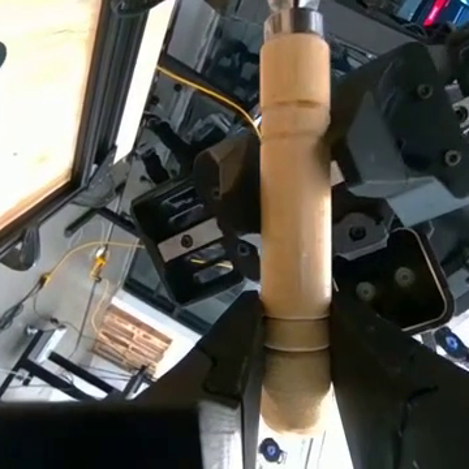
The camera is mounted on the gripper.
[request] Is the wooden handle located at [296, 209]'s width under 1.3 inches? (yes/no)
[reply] Yes
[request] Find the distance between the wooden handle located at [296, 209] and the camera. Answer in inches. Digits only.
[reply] 3.8
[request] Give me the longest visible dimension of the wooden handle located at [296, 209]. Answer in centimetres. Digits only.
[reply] 9.0
